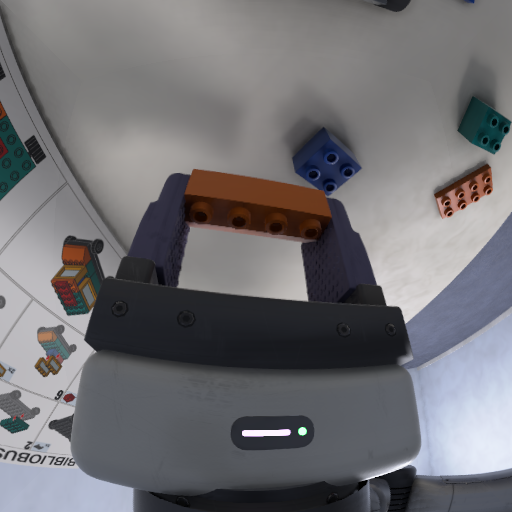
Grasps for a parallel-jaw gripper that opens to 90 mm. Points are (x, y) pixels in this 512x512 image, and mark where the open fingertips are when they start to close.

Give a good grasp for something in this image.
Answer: [[460, 171], [467, 208]]

